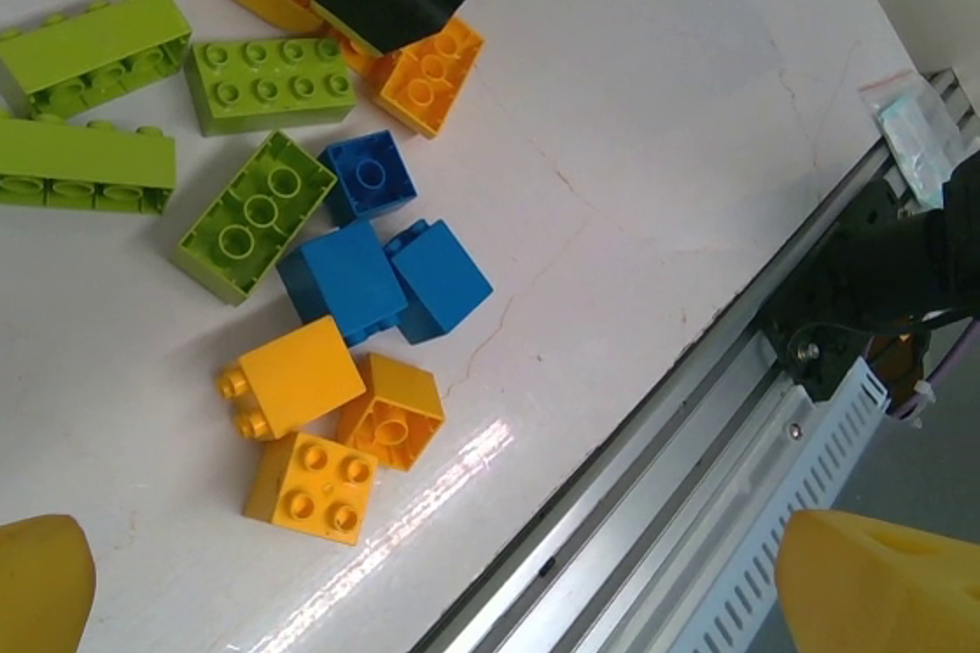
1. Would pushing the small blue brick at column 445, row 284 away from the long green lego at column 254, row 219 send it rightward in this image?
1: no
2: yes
2
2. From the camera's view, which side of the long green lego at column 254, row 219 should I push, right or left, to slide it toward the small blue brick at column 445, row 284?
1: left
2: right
1
